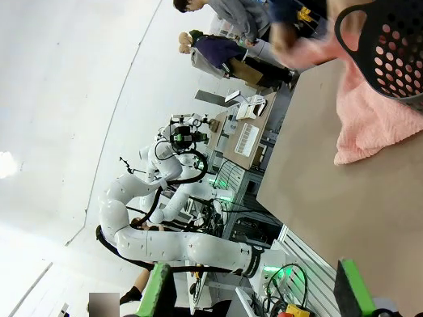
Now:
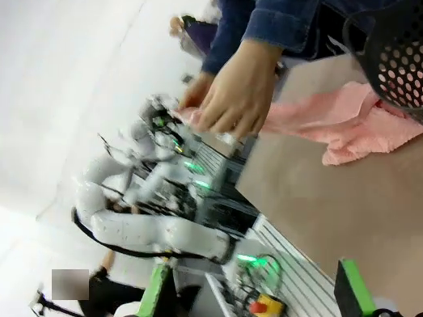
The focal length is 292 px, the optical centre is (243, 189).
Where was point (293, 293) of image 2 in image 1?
[320, 301]
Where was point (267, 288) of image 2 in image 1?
[294, 298]
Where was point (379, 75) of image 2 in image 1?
[376, 69]
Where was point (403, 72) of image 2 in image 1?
[401, 63]
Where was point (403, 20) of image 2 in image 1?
[394, 11]
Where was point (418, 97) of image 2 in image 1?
[419, 87]
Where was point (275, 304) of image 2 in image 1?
[303, 313]
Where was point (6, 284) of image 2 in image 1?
[37, 309]
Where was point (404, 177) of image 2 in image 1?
[417, 171]
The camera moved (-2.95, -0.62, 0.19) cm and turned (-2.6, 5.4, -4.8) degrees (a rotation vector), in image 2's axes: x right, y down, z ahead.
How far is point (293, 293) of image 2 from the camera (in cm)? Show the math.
Same point in image 1: (320, 301)
Lens distortion: too large to triangulate
Depth ≈ 88.3 cm
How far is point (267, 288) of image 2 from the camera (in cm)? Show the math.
Same point in image 1: (294, 298)
Lens distortion: too large to triangulate
Depth ≈ 102.6 cm
